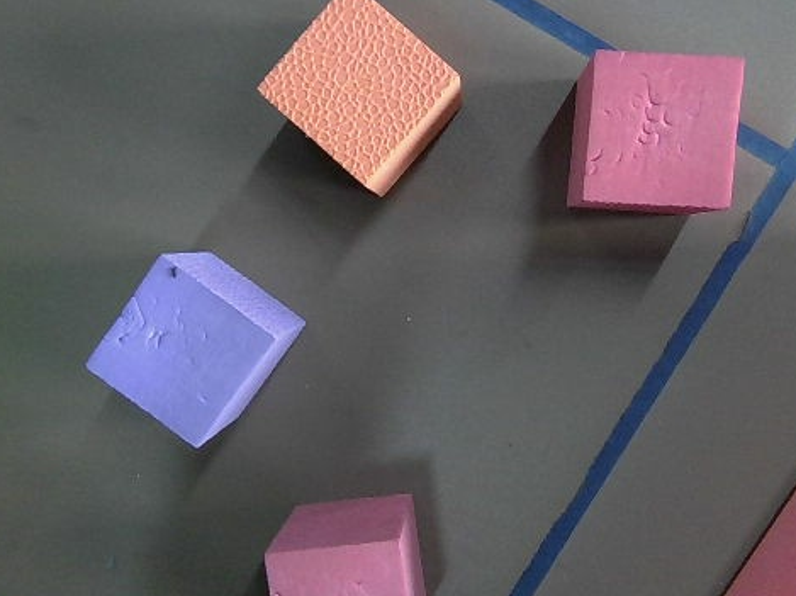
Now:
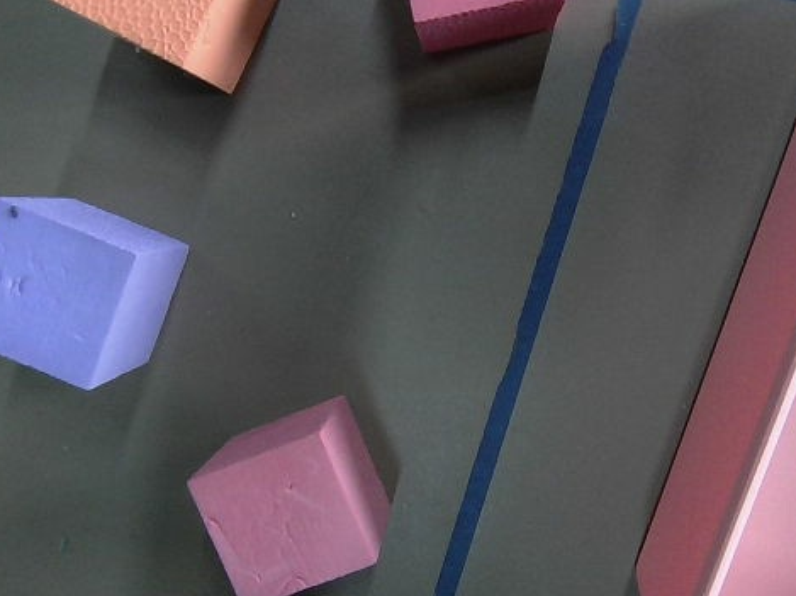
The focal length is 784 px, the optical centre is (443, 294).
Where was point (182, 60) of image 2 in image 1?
[366, 179]
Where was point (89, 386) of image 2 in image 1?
[197, 443]
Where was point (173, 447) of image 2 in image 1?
[240, 501]
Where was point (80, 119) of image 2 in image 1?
[236, 183]
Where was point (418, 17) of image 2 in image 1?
[587, 196]
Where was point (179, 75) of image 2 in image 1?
[338, 167]
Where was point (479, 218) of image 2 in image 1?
[577, 366]
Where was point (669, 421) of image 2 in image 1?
[702, 593]
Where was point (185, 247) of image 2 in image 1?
[303, 323]
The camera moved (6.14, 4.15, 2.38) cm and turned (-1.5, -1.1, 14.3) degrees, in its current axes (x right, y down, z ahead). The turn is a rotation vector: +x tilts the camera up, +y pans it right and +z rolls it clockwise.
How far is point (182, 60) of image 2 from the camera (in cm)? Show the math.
Match in image 1: (366, 179)
Lens distortion: small
With the camera's turn undone = (366, 179) rotated by (1.5, 1.1, -14.3) degrees = (352, 179)
Disparity in x = 352 - 182 = 170 px
Pixels from centre = 352 - 443 = -91 px
Depth = (focal length * move right - pixels from centre * move ahead) / disparity = (784 * 6.14 - (-91) * 2.38) / 170 = (4813.76 - (-216.58)) / 170 = 5030.34 / 170 = 29.6 cm
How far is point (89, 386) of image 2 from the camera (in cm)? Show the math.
Match in image 1: (197, 443)
Lens distortion: small
With the camera's turn undone = (197, 443) rotated by (1.5, 1.1, -14.3) degrees = (256, 475)
Disparity in x = 256 - 89 = 167 px
Pixels from centre = 256 - 443 = -187 px
Depth = (focal length * move right - pixels from centre * move ahead) / disparity = (784 * 6.14 - (-187) * 2.38) / 167 = (4813.76 - (-445.06)) / 167 = 5258.82 / 167 = 31.5 cm
